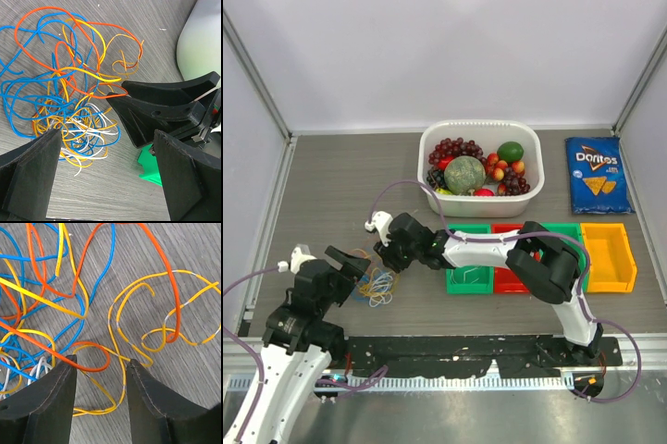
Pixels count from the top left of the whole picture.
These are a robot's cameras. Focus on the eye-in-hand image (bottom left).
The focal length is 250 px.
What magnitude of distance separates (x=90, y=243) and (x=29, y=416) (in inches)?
5.71

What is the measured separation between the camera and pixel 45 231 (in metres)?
0.18

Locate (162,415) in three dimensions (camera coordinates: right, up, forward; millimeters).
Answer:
(13, -21, 65)

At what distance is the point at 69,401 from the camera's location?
11.6 centimetres

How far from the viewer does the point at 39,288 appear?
7.16 inches

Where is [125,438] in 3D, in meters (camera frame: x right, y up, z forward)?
(0.011, -0.074, 0.178)

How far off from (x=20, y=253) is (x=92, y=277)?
56 mm

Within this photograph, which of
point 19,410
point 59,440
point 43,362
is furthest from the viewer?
point 43,362

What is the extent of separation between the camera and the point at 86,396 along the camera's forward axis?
0.18 metres

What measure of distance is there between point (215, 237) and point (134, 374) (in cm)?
12.0

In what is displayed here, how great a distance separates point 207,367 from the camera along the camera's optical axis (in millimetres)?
174

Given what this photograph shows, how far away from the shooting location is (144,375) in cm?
11.2

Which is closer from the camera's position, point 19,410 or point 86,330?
point 19,410

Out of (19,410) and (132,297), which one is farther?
(132,297)

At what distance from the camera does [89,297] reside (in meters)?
0.18

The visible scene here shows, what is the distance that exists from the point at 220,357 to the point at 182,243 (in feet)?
0.27

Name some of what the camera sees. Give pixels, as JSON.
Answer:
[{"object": "cables", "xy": [8, 294]}]

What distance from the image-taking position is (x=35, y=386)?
96mm
